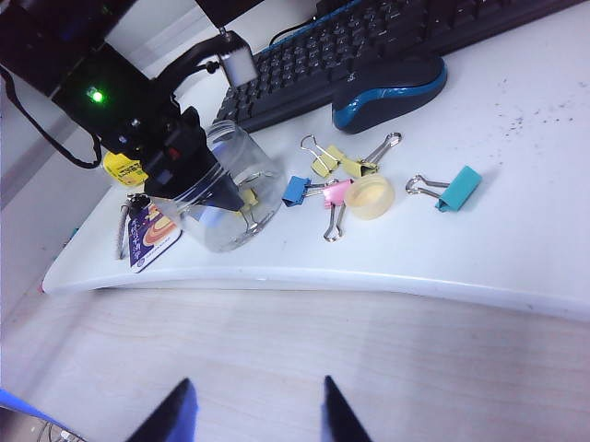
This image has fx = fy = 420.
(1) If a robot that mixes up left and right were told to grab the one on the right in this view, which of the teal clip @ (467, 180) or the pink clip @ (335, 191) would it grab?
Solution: the pink clip
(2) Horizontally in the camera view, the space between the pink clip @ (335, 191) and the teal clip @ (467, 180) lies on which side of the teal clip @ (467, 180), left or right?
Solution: left
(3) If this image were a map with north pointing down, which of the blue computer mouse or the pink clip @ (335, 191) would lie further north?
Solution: the pink clip
